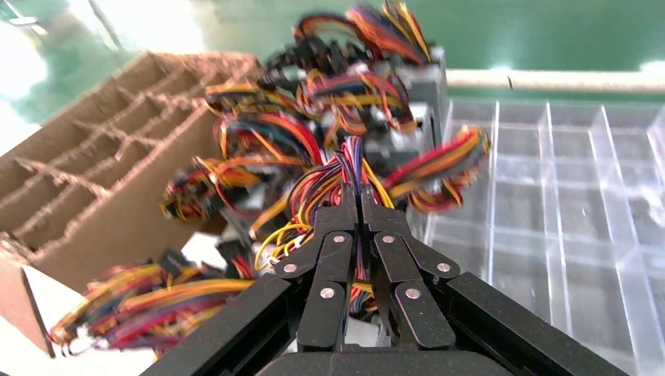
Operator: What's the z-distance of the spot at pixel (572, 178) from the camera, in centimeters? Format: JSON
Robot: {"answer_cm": 47.5}
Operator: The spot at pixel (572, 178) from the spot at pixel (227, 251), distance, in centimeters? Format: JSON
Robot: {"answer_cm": 46.7}
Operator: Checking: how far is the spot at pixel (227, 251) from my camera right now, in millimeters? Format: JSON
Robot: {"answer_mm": 304}
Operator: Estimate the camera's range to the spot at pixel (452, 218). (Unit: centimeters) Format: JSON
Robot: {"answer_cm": 46.6}
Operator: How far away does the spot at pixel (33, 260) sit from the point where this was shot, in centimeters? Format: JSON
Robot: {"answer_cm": 33.3}
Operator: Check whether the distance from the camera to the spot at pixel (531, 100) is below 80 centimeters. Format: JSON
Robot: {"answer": true}
